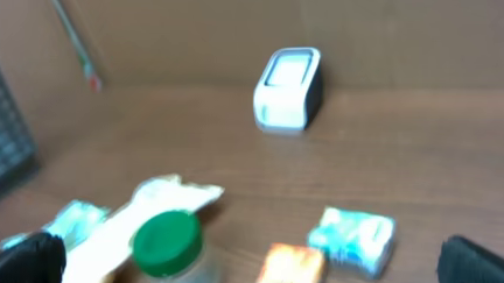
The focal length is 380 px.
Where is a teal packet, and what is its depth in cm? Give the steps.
Pixel: (351, 234)
Endpoints: (320, 224), (390, 251)
Size in the image = √((390 - 320)² + (251 - 224)²) = 75 px
Actual size ≈ 6.9 cm
Depth = focal length × actual size / size in the image = 380 × 6.9 / 75 = 35.0 cm
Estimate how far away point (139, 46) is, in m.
0.911
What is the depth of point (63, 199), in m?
0.591
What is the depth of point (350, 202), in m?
0.440
